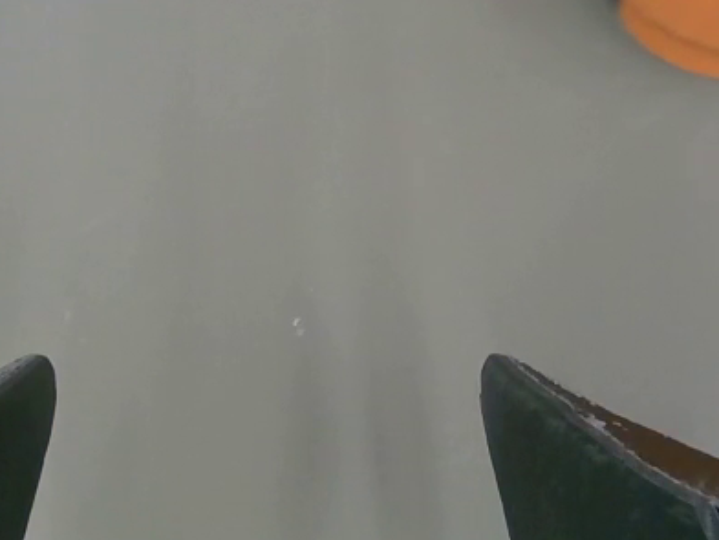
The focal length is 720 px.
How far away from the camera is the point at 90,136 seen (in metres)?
0.355

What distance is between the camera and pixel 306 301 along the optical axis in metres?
0.314

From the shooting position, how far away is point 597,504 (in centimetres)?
10.1

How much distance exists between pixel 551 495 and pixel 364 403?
0.599 feet

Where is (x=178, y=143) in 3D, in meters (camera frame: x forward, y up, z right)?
(0.348, 0.063, -0.090)

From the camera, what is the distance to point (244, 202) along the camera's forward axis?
13.13 inches

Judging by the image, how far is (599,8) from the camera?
13.84 inches

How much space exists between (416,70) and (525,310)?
0.420 ft

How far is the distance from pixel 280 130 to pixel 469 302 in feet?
0.401

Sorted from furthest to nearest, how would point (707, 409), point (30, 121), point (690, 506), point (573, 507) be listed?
point (30, 121) → point (707, 409) → point (573, 507) → point (690, 506)

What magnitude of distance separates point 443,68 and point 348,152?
62 millimetres

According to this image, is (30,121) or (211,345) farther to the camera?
(30,121)

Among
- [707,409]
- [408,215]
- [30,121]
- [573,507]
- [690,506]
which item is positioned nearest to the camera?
[690,506]

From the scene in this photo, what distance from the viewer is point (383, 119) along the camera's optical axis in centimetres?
34.1

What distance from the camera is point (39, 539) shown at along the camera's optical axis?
0.288m

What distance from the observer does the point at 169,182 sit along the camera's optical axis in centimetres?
34.1

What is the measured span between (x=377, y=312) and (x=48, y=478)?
160 mm

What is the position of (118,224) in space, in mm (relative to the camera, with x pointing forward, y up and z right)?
(336, 22, -117)

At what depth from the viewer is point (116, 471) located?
0.295m

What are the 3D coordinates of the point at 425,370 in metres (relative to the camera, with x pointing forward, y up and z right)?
(0.299, -0.041, 0.026)

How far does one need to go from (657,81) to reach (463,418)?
17.6 cm

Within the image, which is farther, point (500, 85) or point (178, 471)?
point (500, 85)
